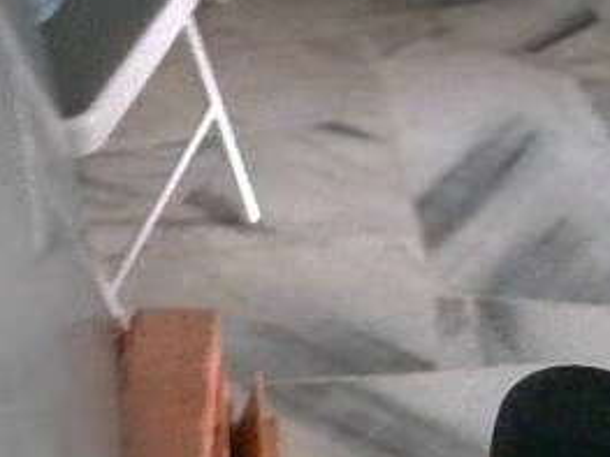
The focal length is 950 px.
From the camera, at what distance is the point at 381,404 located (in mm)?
1103

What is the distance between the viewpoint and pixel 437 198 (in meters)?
1.42

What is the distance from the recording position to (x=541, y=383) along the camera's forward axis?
0.10 metres

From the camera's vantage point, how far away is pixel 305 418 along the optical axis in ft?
3.57

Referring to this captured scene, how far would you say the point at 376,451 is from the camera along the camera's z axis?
1.05 metres

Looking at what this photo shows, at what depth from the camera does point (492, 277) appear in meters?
1.28
